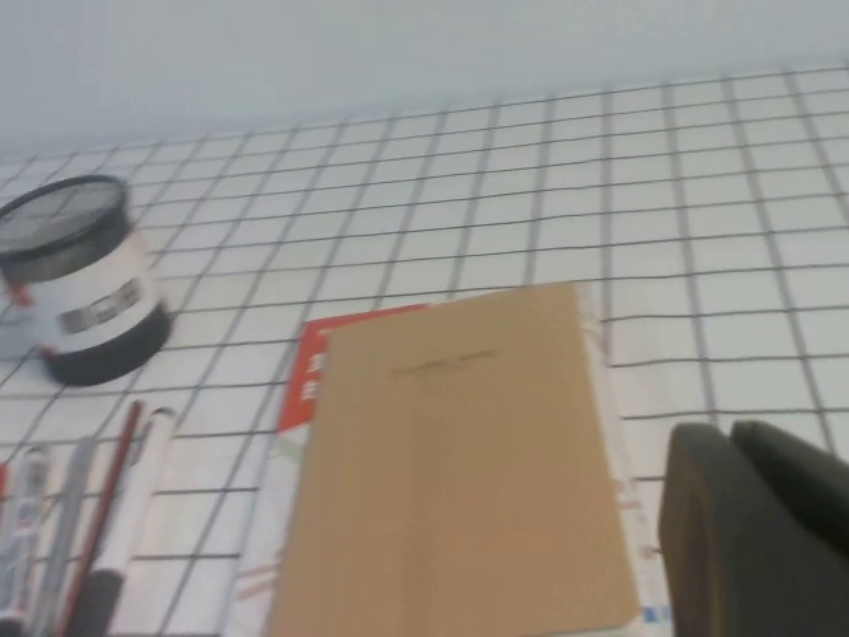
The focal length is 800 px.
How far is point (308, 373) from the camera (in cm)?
44.4
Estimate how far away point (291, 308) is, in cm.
52.8
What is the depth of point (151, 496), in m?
0.413
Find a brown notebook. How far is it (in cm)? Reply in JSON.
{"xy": [458, 514], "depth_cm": 33.3}
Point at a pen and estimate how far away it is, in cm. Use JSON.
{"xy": [104, 583], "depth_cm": 36.6}
